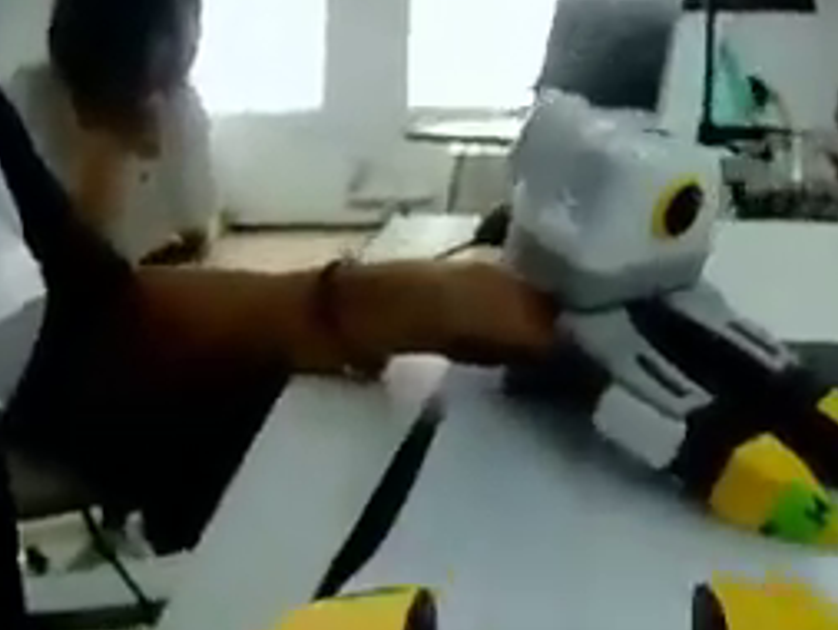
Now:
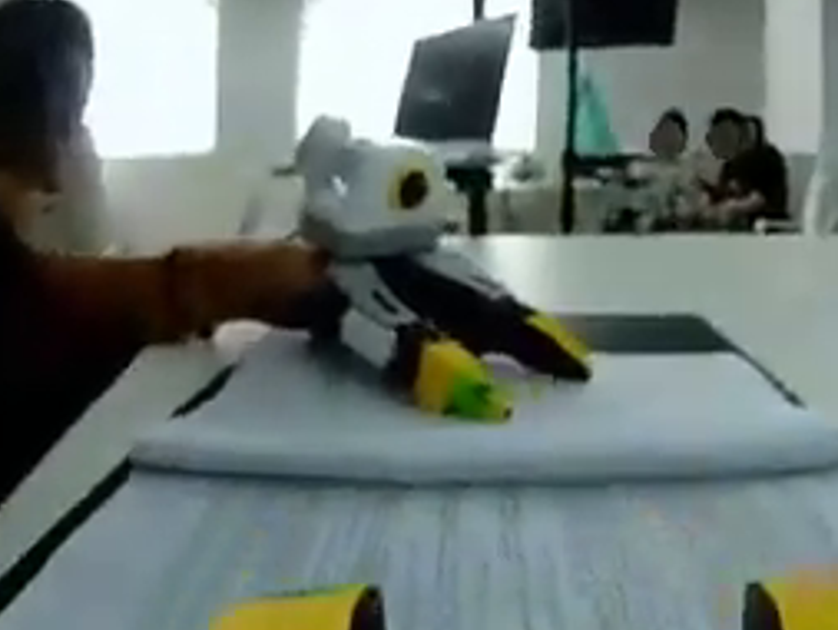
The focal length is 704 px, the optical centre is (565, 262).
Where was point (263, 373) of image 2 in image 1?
[477, 454]
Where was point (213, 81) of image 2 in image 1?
[321, 37]
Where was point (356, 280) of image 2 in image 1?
[608, 339]
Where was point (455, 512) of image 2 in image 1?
out of view
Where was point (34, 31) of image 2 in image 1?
out of view
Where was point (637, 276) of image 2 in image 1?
out of view
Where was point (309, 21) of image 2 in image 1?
out of view
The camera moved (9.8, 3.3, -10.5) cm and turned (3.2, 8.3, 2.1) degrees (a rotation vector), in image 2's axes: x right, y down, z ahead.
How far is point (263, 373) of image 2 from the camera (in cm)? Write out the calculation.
In image 1: (477, 454)
Lens distortion: too large to triangulate
Depth by eye ≈ 37.6 cm
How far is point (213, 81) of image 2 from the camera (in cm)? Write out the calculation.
In image 1: (321, 37)
Lens distortion: too large to triangulate
Depth by eye ≈ 436.7 cm
